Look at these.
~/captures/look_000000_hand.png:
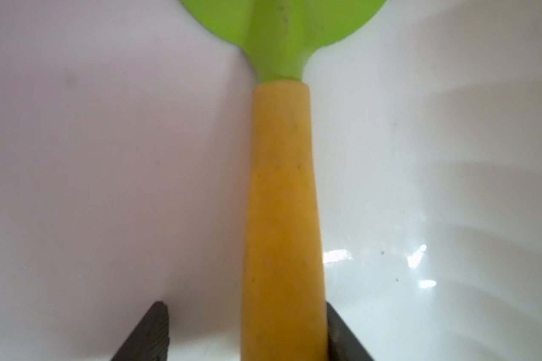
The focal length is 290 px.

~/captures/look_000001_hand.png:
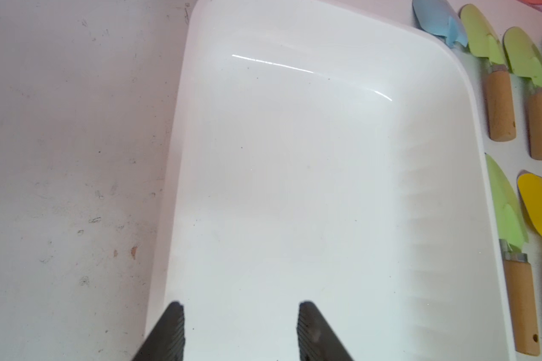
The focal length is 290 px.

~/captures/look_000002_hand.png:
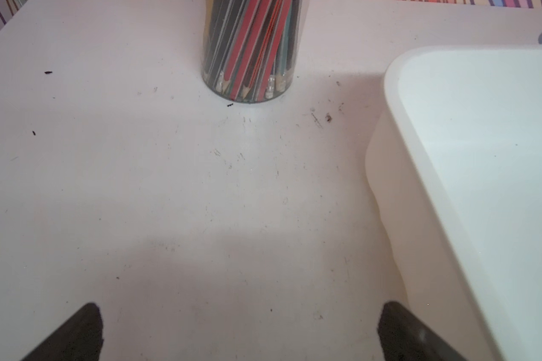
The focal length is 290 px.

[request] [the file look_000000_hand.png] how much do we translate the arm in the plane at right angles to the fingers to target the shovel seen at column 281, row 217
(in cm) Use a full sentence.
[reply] To center the shovel seen at column 281, row 217 on the tool axis, the gripper moves 1.1 cm right and 4.0 cm up.
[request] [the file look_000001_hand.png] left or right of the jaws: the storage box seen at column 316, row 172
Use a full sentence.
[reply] The storage box seen at column 316, row 172 is positioned to the gripper's right.
